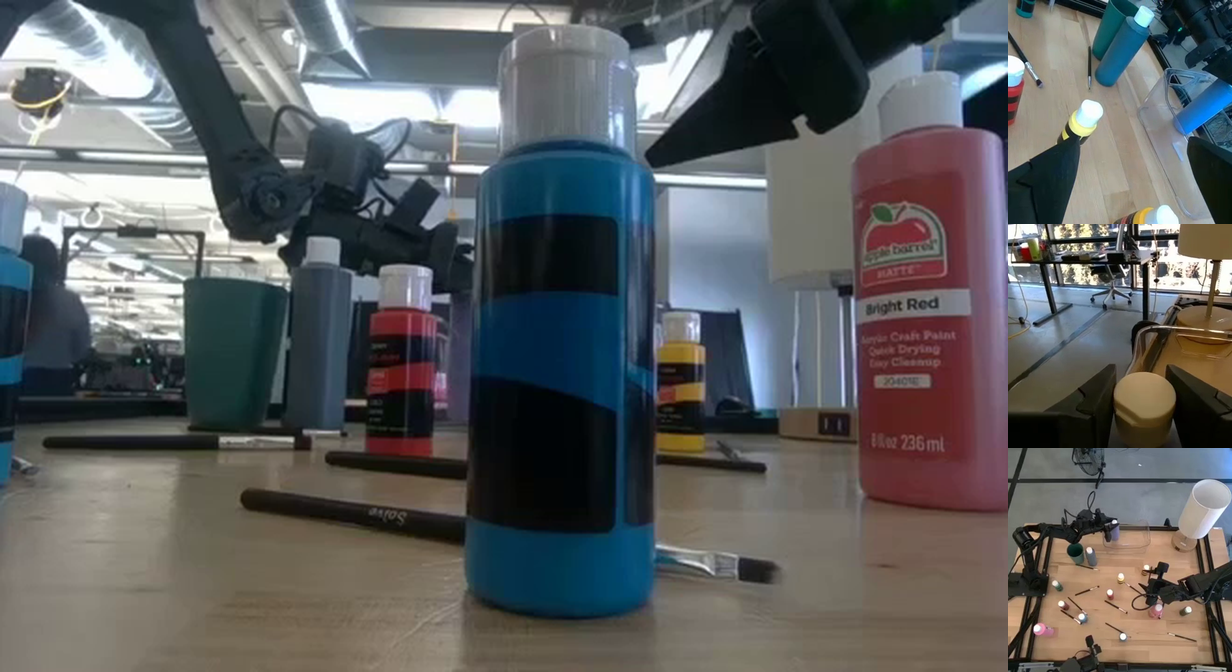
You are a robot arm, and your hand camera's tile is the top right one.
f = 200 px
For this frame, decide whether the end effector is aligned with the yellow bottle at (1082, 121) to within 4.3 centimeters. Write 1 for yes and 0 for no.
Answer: 0
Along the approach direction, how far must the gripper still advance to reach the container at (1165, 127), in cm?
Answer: About 30.3 centimeters.
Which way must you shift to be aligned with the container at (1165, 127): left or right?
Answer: Right.
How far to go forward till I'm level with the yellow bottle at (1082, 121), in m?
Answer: About 0.117 meters.
